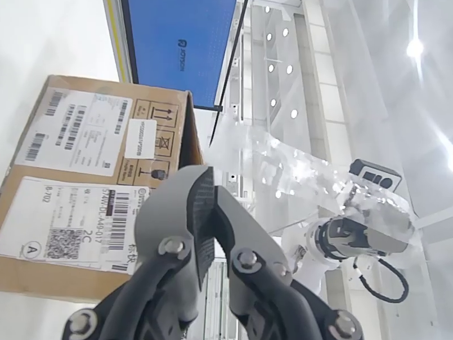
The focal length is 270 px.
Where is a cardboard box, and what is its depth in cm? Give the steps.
Pixel: (97, 146)
Edges: (52, 297), (137, 85)
Apparent size = sqrt((137 - 52)^2 + (297 - 85)^2) = 228 px
Actual size: about 23.7 cm
Depth = focal length * actual size / apparent size = 270 * 23.7 / 228 = 28.1 cm
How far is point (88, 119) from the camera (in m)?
0.290
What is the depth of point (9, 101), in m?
0.248
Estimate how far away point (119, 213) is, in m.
0.252
